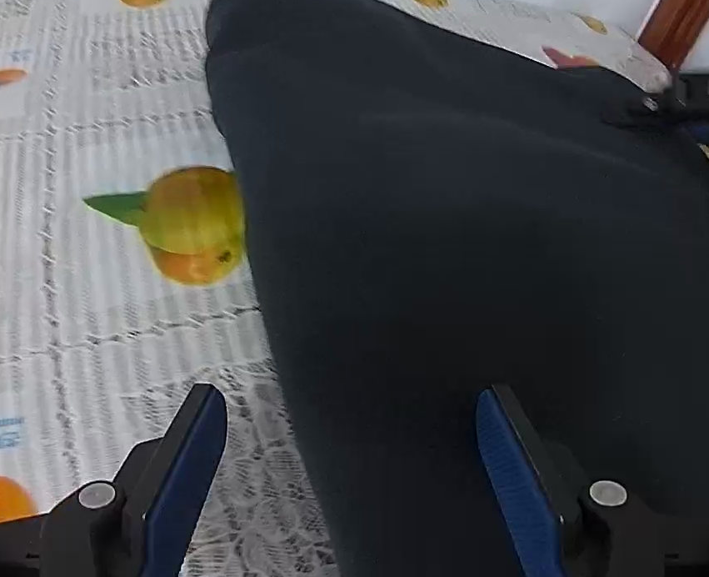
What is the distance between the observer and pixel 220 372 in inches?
7.07

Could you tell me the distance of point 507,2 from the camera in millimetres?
471

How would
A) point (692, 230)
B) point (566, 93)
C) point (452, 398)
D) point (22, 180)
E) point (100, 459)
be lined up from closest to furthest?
point (452, 398) → point (100, 459) → point (692, 230) → point (22, 180) → point (566, 93)

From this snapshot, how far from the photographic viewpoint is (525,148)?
18.5 centimetres

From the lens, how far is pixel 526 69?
246 mm

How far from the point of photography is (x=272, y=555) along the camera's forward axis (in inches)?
5.85

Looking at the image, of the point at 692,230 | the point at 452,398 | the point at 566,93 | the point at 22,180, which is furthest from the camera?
the point at 566,93

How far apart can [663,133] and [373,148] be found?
15.8 cm

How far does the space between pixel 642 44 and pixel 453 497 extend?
2.477ft

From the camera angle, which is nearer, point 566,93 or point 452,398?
point 452,398

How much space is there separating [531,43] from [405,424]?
0.41m

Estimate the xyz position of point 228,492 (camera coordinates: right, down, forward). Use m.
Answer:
(-0.041, 0.067, 0.157)

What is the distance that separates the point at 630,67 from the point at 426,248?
0.47 metres

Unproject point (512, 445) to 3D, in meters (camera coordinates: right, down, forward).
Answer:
(0.032, 0.032, 0.096)

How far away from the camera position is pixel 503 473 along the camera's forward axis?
0.10 meters

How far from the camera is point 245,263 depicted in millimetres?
209

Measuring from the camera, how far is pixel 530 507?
81mm

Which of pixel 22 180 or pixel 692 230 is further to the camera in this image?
pixel 22 180

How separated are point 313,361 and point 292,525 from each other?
6.3 centimetres

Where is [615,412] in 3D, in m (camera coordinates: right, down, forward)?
(0.077, 0.037, 0.135)

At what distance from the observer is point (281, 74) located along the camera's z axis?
199 mm

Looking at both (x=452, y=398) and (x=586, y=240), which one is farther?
(x=586, y=240)

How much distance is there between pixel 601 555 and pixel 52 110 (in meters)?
0.29
